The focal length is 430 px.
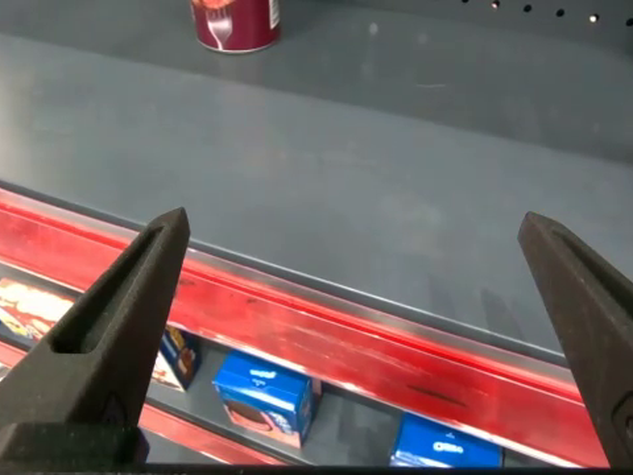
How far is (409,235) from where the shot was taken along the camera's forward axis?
0.649 feet

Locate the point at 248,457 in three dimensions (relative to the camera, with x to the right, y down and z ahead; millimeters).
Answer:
(-79, 257, 509)

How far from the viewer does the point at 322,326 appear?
180 millimetres

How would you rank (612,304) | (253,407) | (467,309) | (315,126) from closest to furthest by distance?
(612,304), (467,309), (315,126), (253,407)

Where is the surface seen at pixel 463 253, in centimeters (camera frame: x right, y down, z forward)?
(6.5, 0.7, 19.1)

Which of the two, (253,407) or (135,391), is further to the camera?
(253,407)

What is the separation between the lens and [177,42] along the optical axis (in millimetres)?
315

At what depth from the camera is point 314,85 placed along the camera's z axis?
279 mm

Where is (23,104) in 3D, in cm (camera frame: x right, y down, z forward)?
(-17.7, -8.0, 26.5)

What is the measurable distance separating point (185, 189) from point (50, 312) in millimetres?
405

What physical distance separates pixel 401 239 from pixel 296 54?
0.571 feet

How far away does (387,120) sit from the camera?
25.3 centimetres

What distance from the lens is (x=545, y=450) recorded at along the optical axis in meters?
0.171

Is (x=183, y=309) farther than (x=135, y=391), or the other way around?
(x=183, y=309)

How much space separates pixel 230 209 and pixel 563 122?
20.0cm

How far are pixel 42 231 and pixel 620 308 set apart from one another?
0.232m

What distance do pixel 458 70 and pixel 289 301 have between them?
0.206 meters

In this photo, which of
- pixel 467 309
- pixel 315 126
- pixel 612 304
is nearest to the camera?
pixel 612 304

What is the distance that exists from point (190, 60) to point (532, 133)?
226 millimetres

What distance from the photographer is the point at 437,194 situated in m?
0.214

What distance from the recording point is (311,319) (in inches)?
7.09

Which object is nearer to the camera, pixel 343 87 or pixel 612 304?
pixel 612 304

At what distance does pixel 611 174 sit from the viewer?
221mm
